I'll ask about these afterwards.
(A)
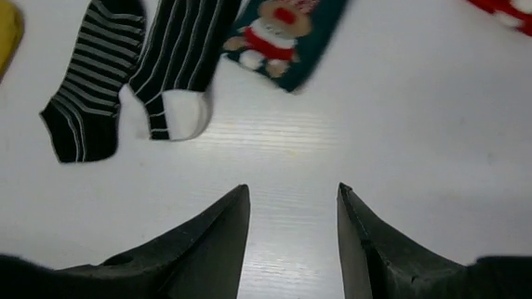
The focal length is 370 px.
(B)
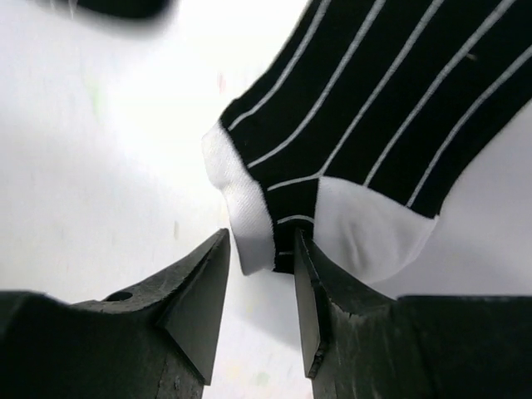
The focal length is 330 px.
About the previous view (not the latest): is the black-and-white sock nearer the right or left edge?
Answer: Left
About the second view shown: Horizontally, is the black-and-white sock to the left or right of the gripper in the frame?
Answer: Right
